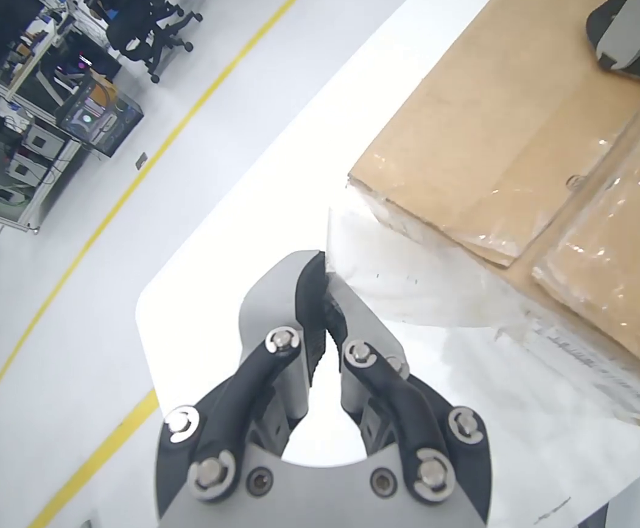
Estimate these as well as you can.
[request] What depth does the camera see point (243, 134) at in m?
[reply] 1.61
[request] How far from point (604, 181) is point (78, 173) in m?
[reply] 3.54
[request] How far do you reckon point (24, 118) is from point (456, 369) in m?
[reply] 3.71
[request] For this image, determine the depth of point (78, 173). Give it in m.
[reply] 2.64
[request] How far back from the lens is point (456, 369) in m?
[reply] 0.28
